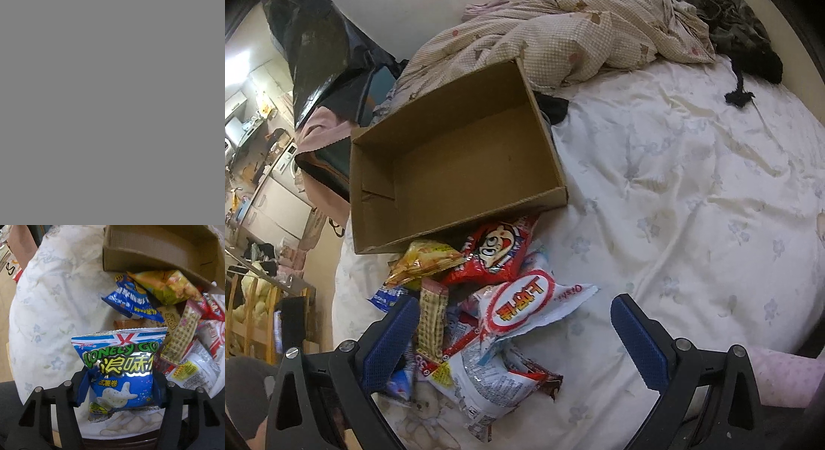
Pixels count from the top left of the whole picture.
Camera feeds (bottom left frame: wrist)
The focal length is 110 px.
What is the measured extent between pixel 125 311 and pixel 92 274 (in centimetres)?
11.3

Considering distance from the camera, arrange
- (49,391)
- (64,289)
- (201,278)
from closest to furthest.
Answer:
(49,391) < (201,278) < (64,289)

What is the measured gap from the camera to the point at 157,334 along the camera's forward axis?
90mm

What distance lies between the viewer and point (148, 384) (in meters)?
0.081

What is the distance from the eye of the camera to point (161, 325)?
0.145 m

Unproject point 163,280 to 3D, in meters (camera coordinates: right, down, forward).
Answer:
(0.070, -0.081, 0.123)

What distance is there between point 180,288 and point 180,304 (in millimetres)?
43

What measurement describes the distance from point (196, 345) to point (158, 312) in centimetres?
10.1

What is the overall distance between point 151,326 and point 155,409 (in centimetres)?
10.8

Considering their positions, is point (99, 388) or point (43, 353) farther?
point (43, 353)

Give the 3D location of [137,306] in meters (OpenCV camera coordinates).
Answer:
(0.031, -0.038, 0.127)

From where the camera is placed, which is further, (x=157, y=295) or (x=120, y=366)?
(x=157, y=295)

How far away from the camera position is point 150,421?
135 millimetres

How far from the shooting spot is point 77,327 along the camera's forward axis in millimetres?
156

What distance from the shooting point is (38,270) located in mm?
169

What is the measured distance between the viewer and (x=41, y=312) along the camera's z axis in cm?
15.5

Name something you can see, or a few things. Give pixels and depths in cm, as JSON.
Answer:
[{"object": "wafer pack", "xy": [184, 332], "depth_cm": 11.8}, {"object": "dark blue bag", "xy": [132, 303], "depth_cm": 12.6}, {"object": "yellow bag", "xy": [166, 287], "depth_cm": 10.7}, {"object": "box", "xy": [153, 259], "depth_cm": 10.4}]

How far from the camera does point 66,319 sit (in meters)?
0.157
